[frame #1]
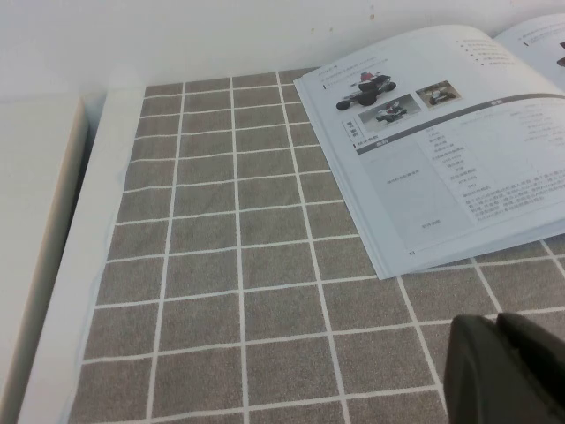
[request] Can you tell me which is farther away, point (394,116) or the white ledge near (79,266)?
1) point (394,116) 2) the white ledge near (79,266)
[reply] 1)
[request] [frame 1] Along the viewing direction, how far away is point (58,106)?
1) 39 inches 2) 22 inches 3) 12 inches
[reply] 2)
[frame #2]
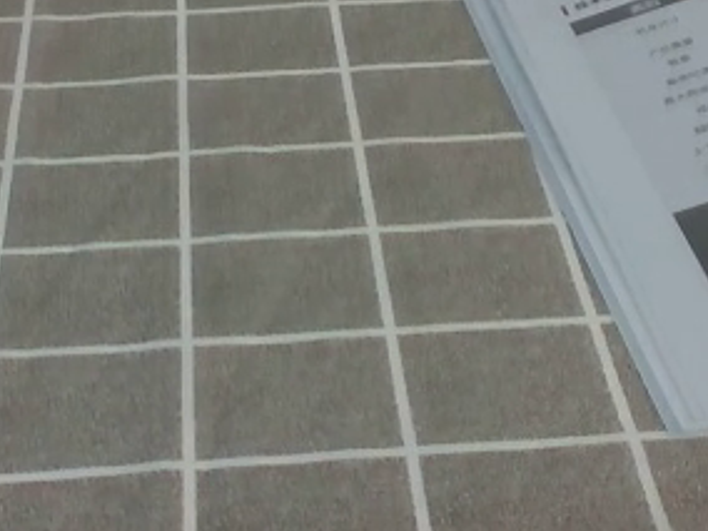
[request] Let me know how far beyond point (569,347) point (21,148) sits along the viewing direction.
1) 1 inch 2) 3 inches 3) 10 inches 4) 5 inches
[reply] 2)
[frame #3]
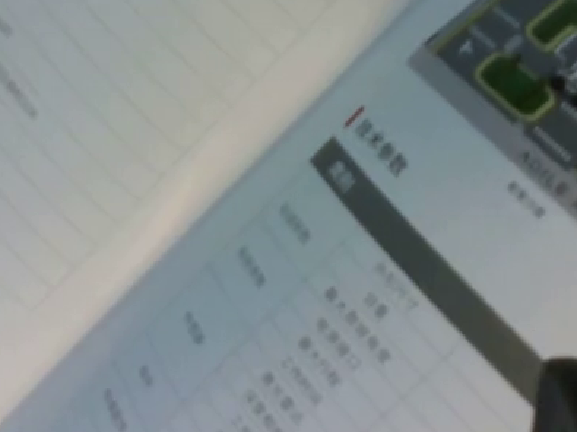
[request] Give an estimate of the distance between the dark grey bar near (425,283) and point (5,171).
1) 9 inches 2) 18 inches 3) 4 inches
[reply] 3)
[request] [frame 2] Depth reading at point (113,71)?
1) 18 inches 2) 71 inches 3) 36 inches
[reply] 1)
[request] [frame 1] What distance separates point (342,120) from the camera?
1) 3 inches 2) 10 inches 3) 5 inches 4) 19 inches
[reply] 4)
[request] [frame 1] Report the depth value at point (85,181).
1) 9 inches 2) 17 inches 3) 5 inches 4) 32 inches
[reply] 2)
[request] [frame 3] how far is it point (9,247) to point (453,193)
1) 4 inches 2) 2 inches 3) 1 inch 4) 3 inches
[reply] 1)
